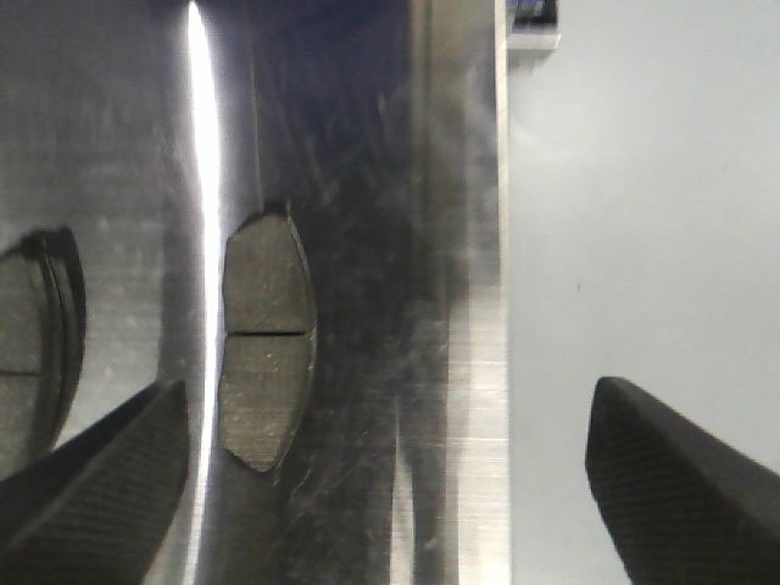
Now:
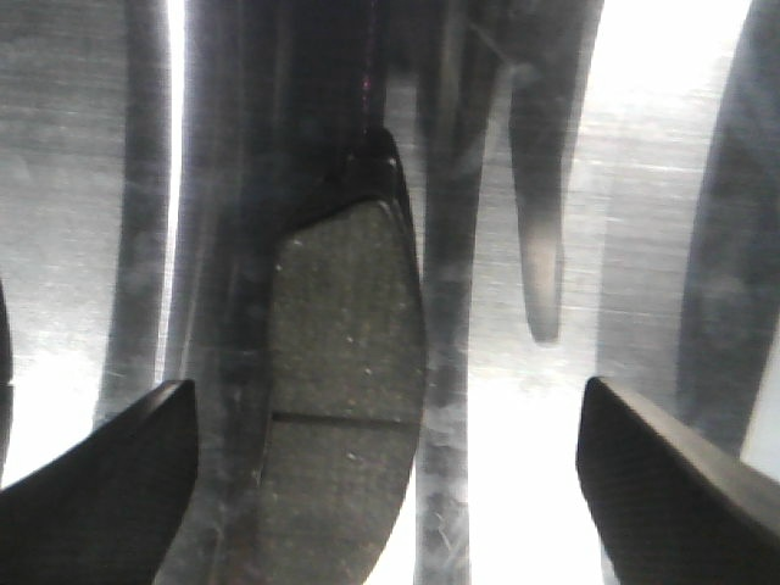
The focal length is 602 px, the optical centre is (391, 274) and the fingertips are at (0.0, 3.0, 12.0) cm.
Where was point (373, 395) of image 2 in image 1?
[278, 317]
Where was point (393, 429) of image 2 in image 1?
[290, 337]
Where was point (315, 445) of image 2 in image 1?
[249, 350]
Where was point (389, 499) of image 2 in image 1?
[291, 381]
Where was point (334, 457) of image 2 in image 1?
[259, 357]
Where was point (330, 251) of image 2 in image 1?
[252, 241]
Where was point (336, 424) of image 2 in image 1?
[260, 336]
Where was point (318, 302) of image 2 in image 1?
[248, 267]
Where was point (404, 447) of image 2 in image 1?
[297, 347]
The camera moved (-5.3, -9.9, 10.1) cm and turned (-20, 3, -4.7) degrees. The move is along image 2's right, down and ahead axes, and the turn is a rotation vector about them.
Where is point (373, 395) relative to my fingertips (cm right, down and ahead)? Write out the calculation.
Match in image 1: (278, 317)
Lens distortion: small
Without the rotation = (278, 317) rotated by (20, -3, 4.7) degrees = (245, 90)
Parallax in y = 90 − 395 = -305 px
Pixels from centre = 90 − 274 = -184 px
Depth = (focal length × move down − pixels from centre × move ahead) ÷ parallax = (602 × (-9.9) − (-184) × 10.1) ÷ (-305) = (-5959.8 − (-1858.4)) ÷ (-305) = -4101.4 ÷ (-305) = 13.4 cm
Right of the camera = (x − centre x) × depth ÷ focal length = (373 − 391) × 13.4 ÷ 602 = -0.4 cm
Down from the camera = (y − centre y) × depth ÷ focal length = (395 − 274) × 13.4 ÷ 602 = 2.7 cm
Offset = (right, down, depth) − fingertips = (-0.4, 2.7, 13.4) − (0.0, 3.0, 12.0) = (-0.4, -0.3, 1.4) cm
Between the fingers? maybe
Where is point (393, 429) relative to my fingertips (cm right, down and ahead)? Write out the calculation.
Match in image 1: (290, 337)
Lens distortion: small
Without the rotation = (290, 337) rotated by (20, -3, 4.7) degrees = (258, 113)
Parallax in y = 113 − 429 = -316 px
Pixels from centre = 113 − 274 = -161 px
Depth = (focal length × move down − pixels from centre × move ahead) ÷ parallax = (602 × (-9.9) − (-161) × 10.1) ÷ (-316) = (-5959.8 − (-1626.1)) ÷ (-316) = -4333.7 ÷ (-316) = 13.7 cm
Right of the camera = (x − centre x) × depth ÷ focal length = (393 − 391) × 13.7 ÷ 602 = 0.0 cm
Down from the camera = (y − centre y) × depth ÷ focal length = (429 − 274) × 13.7 ÷ 602 = 3.5 cm
Offset = (right, down, depth) − fingertips = (0.0, 3.5, 13.7) − (0.0, 3.0, 12.0) = (0.0, 0.5, 1.7) cm
Between the fingers? maybe
